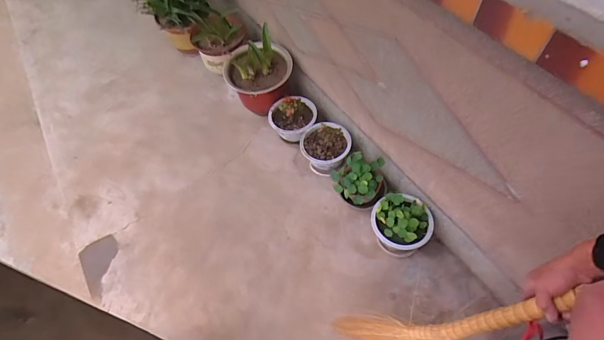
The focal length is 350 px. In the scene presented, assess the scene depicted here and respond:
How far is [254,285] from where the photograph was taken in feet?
4.325

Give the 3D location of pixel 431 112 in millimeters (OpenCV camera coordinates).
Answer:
(397, -175, 1071)

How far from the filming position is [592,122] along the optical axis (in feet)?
2.295

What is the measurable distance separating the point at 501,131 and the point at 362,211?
0.669 meters

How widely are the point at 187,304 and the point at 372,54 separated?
44.61 inches

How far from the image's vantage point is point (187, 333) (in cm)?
127.7

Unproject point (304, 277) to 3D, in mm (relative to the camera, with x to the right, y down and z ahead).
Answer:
(9, 406, 1327)

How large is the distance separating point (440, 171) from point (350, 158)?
352 millimetres

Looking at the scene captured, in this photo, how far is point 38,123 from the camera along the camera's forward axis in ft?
6.213

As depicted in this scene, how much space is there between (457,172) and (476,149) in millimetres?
119

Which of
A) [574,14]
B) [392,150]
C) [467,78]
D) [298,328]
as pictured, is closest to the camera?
[574,14]

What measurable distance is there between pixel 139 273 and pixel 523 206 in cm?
134.5

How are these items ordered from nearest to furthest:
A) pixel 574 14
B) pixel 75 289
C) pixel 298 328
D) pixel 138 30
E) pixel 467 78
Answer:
1. pixel 574 14
2. pixel 467 78
3. pixel 298 328
4. pixel 75 289
5. pixel 138 30

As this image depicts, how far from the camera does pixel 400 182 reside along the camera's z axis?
1.431m

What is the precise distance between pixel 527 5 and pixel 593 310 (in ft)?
2.443

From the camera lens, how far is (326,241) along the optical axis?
55.81 inches

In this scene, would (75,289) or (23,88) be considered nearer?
(75,289)

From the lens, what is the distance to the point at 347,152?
1519mm

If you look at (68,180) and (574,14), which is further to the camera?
(68,180)

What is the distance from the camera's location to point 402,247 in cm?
127.8

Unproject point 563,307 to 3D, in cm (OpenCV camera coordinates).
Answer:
(43.0, 22.6, 57.6)

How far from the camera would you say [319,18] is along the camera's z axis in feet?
4.519

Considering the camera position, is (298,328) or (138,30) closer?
(298,328)
